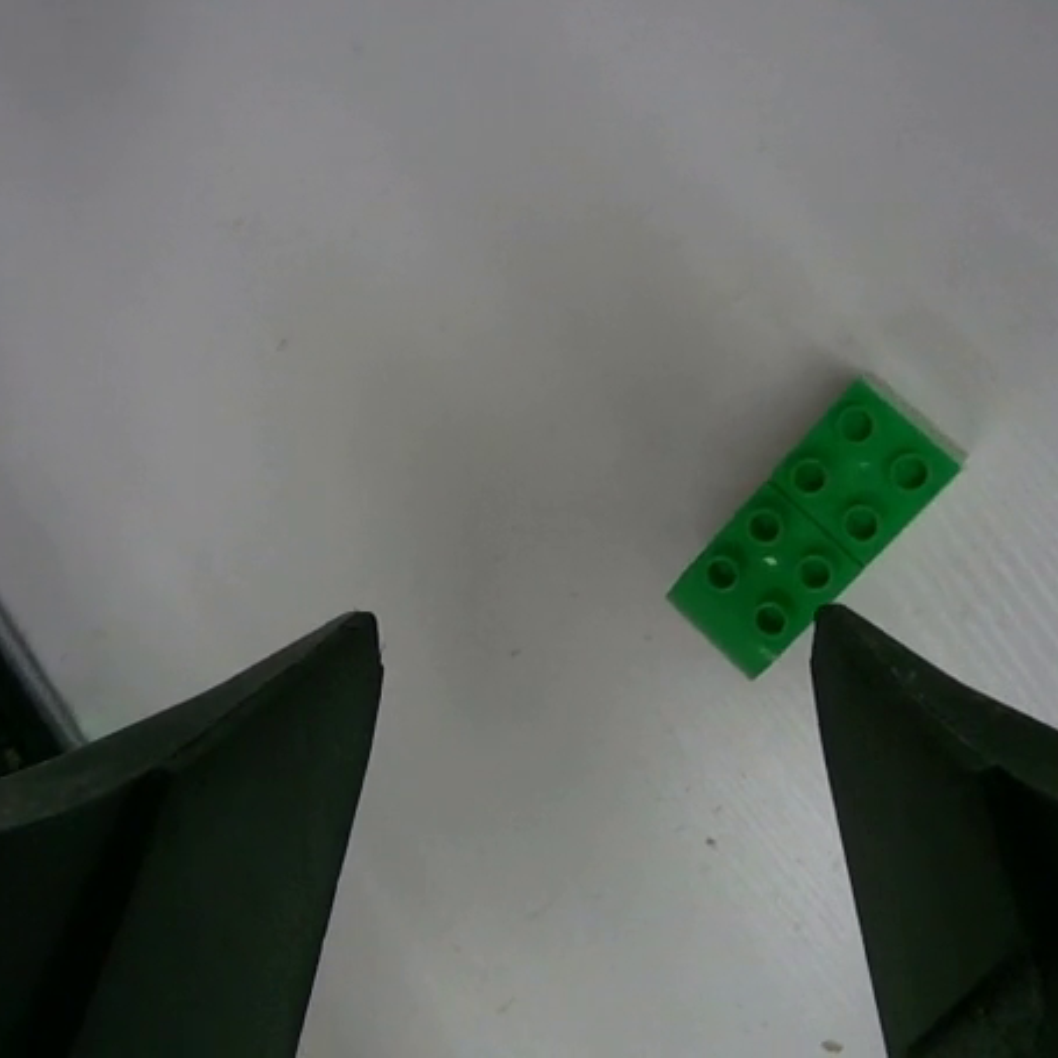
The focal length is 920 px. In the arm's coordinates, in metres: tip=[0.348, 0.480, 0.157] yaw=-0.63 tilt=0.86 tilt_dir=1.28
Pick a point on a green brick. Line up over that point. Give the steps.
Green brick: pixel (754, 587)
Going straight down, the gripper lands at: (730, 559)
Offset right in the picture ~ 0.005 m
Offset up in the picture ~ -0.007 m
Picture right, in the arm's axes = (cos(yaw), sin(yaw)) = (cos(-0.63), sin(-0.63)) = (0.808, -0.589)
Picture up, in the arm's axes = (-sin(yaw), cos(yaw)) = (0.589, 0.808)
Move = offset right * picture right + offset up * picture up = 0.005 * (0.808, -0.589) + (-0.007) * (0.589, 0.808) = (0.000, -0.009) m
Target = tip + move = (0.348, 0.480) + (0.000, -0.009) = (0.348, 0.471) m
Distance to move = sqrt(0.000**2 + (-0.009)**2) = 0.009 m
Lined up before the move (within 0.02 m)? 0.009 < 0.02, so yes
